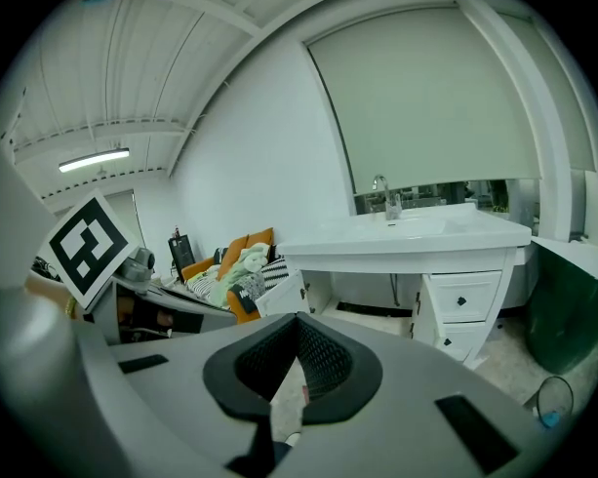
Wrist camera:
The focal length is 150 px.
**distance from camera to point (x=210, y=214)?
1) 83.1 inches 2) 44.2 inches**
1

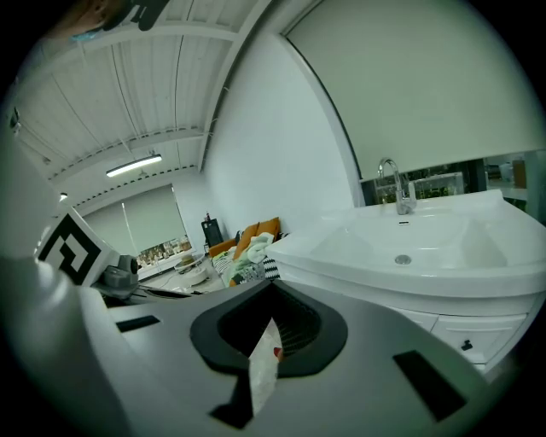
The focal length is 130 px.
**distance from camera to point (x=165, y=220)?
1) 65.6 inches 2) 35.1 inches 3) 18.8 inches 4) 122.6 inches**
4

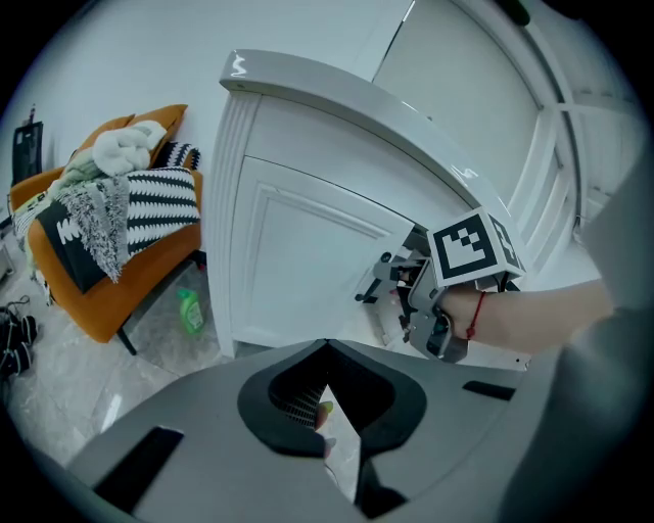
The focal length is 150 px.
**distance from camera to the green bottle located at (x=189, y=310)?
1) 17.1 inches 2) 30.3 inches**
1

